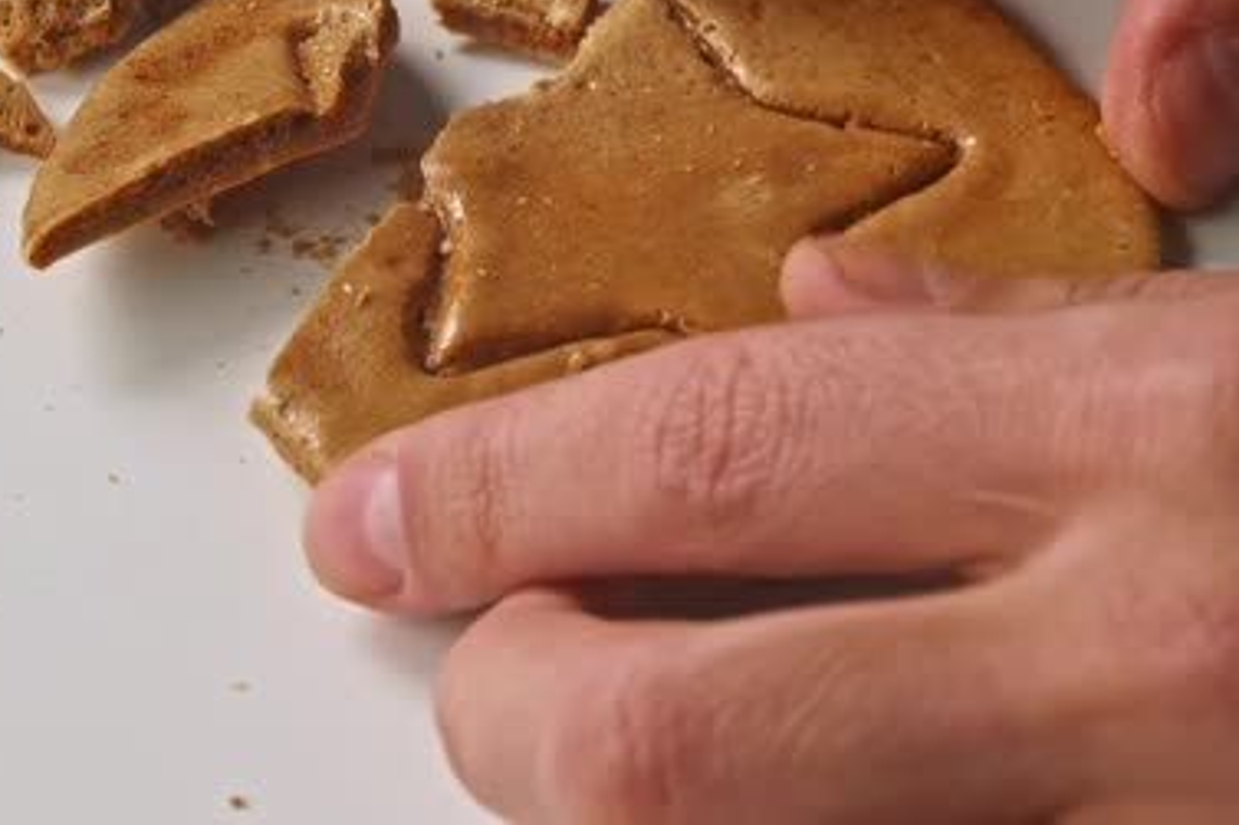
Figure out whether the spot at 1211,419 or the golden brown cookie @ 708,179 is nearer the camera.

The spot at 1211,419.

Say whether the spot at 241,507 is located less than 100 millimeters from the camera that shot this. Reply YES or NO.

NO.

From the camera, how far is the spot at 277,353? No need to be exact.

Approx. 33 centimeters.

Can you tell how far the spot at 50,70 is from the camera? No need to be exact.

Approx. 35 centimeters.

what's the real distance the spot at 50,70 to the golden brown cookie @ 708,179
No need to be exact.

Approx. 7 centimeters.

